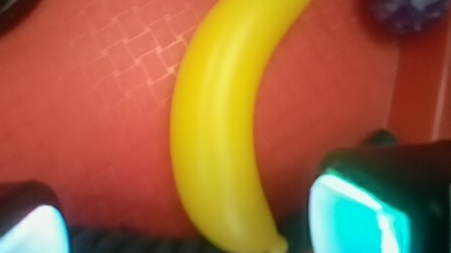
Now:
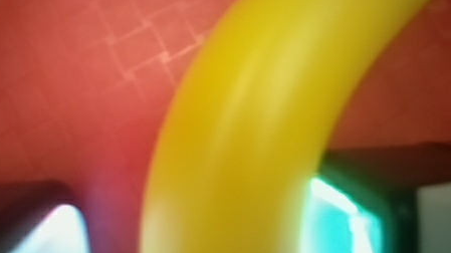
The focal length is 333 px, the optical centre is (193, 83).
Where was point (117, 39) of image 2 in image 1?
[129, 40]
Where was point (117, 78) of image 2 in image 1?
[131, 63]
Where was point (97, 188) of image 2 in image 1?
[123, 127]
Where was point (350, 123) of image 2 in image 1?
[271, 84]
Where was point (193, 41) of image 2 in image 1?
[175, 39]
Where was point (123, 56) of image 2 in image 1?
[133, 50]
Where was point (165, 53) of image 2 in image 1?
[158, 47]
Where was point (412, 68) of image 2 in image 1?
[311, 49]
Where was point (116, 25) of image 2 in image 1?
[128, 31]
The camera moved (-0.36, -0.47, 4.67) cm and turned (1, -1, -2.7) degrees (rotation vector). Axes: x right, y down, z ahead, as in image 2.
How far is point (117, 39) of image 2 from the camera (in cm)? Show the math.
In image 1: (129, 40)
Lens distortion: small
Corrected for the turn = (129, 40) rotated by (-1, 1, 2.7) degrees = (137, 43)
Disparity in x = 137 − 117 = 20 px
Pixels from centre = 137 − 193 = -56 px
Depth = (focal length × move right − pixels from centre × move ahead) / disparity = (333 × (-0.36) − (-56) × 4.67) / 20 = (-119.88 − (-261.52)) / 20 = 141.64 / 20 = 7.1 cm
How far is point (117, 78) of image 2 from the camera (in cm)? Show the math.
In image 1: (131, 63)
Lens distortion: small
Corrected for the turn = (131, 63) rotated by (-1, 1, 2.7) degrees = (138, 66)
Disparity in x = 138 − 117 = 21 px
Pixels from centre = 138 − 193 = -55 px
Depth = (focal length × move right − pixels from centre × move ahead) / disparity = (333 × (-0.36) − (-55) × 4.67) / 21 = (-119.88 − (-256.85)) / 21 = 136.97 / 21 = 6.5 cm
